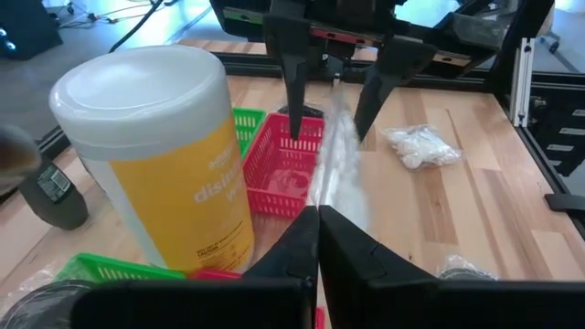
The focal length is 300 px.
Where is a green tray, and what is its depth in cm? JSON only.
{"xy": [92, 268], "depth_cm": 27.1}
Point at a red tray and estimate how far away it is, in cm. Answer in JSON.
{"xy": [281, 158], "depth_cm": 45.6}
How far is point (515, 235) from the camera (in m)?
0.35
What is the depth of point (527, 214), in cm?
36.8
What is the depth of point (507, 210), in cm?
37.3
